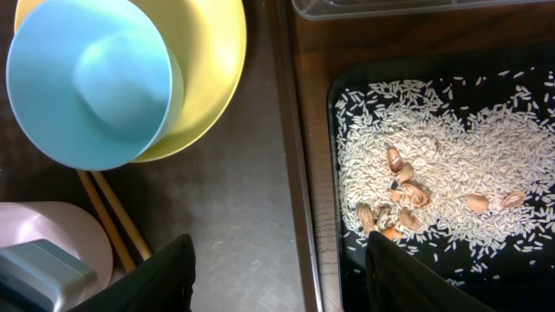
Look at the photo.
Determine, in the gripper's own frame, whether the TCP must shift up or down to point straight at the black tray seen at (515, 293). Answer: down
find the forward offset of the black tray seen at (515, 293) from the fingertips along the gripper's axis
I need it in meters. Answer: 0.081 m
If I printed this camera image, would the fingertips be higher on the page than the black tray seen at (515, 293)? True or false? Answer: true
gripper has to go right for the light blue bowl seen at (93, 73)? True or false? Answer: false
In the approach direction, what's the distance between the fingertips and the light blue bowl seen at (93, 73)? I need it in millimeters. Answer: 168 mm
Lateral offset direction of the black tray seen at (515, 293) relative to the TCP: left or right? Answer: right
